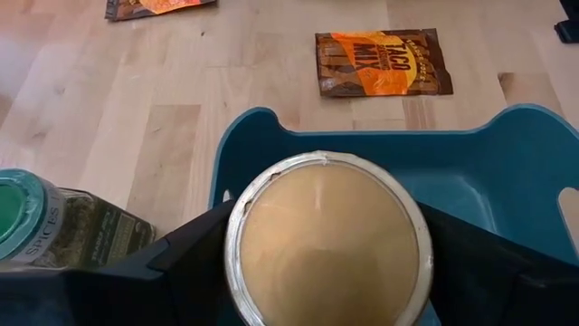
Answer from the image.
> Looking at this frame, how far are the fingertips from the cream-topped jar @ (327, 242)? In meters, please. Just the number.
0.028
